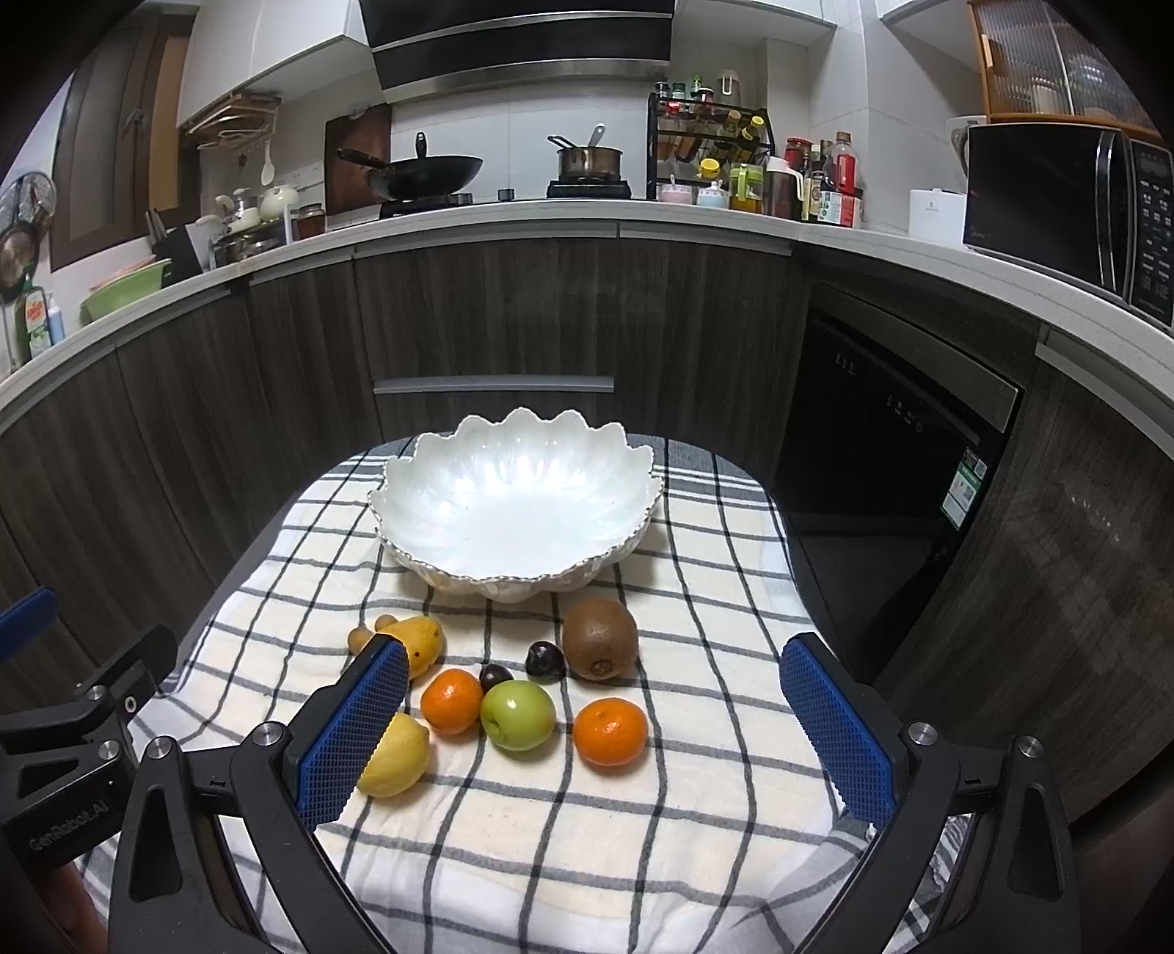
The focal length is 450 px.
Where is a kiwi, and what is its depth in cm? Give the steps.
Pixel: (596, 630)
Edges: (599, 599), (599, 680)
Apparent size = 680 − 599 = 81 px
Actual size ≈ 5.9 cm
Depth = focal length × actual size / apparent size = 450 × 5.9 / 81 = 32.8 cm
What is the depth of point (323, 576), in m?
0.397
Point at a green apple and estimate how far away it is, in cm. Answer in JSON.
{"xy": [515, 710], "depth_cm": 25.6}
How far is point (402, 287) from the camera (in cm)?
84.8
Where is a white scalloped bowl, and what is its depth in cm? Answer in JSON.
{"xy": [507, 511], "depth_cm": 48.0}
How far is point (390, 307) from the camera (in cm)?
87.5
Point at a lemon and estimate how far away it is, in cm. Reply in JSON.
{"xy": [397, 763], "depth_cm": 21.7}
